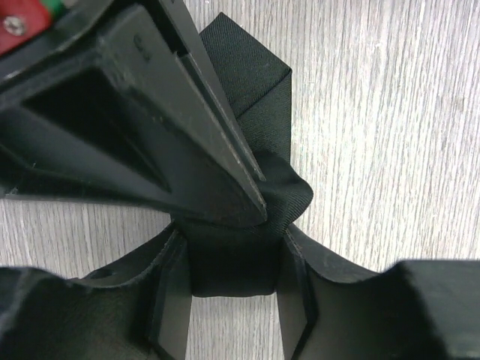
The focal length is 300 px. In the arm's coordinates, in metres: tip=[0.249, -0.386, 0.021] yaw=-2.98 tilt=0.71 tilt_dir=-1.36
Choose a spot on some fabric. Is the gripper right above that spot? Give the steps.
Fabric: at (234, 262)
Where the gripper would land: (234, 217)
Gap right in the image ≈ 0.001 m
Gap up in the image ≈ -0.010 m
Image right, in the arm's axes = (cos(yaw), sin(yaw)) = (cos(-2.98), sin(-2.98)) = (-0.987, -0.161)
Image up, in the arm's axes = (-sin(yaw), cos(yaw)) = (0.161, -0.987)
Move = gap right × image right + gap up × image up = 0.001 × (-0.987, -0.161) + (-0.010) × (0.161, -0.987) = (-0.003, 0.010) m
Target = tip + move = (0.249, -0.386) + (-0.003, 0.010) = (0.246, -0.376) m
Distance to move = √((-0.003)² + 0.010²) = 0.010 m
Lined up (within 0.02 m)? 0.010 < 0.02, so yes
